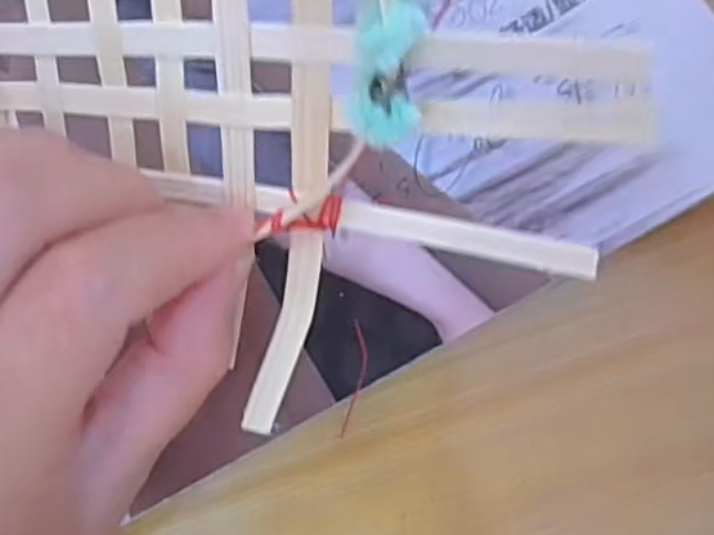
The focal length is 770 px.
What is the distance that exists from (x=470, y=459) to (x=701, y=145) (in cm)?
10.9

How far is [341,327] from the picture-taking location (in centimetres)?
23.8

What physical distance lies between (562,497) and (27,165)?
184 mm

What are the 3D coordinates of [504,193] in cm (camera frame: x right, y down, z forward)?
(4.1, -2.1, 24.6)

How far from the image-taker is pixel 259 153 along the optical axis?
158 mm

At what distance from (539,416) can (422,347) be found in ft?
0.133

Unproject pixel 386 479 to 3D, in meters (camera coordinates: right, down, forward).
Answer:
(0.008, 0.065, 0.239)

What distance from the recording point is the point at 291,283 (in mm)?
168

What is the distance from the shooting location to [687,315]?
0.812 feet

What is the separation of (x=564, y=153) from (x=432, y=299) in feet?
0.185

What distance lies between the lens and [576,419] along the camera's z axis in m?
0.244

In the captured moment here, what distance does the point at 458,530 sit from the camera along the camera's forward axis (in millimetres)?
239

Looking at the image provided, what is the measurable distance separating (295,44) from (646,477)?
0.556 feet

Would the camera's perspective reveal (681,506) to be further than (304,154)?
Yes

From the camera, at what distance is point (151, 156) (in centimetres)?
16.5

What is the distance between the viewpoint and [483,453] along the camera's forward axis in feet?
0.790

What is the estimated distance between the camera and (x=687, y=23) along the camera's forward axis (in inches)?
9.79

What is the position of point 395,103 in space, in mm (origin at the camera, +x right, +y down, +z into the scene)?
(5, -27, 136)

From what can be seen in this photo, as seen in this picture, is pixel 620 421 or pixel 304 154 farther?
pixel 620 421

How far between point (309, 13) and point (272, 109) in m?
0.020

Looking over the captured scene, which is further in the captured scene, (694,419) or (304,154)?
(694,419)
